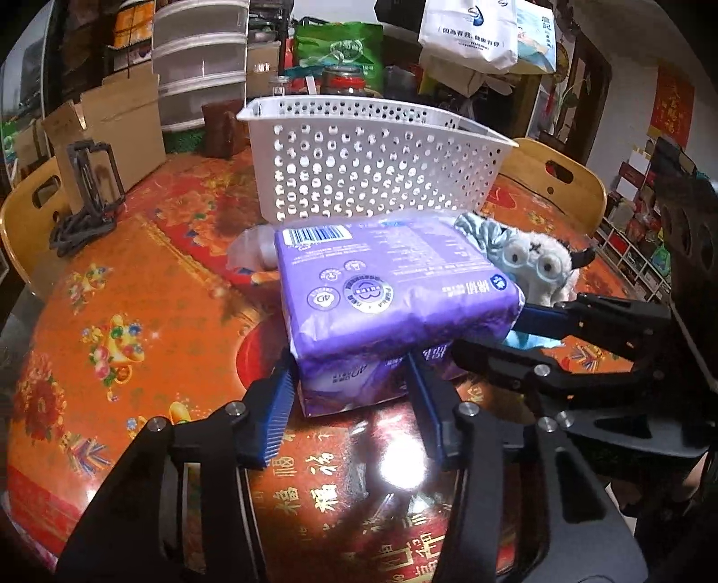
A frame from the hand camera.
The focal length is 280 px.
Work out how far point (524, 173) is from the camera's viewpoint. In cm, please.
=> 71.4
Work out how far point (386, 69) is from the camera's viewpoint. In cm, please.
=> 96.3
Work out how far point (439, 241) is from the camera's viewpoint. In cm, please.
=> 15.4
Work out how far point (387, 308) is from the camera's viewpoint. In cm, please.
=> 11.3
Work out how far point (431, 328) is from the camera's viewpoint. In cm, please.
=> 11.8
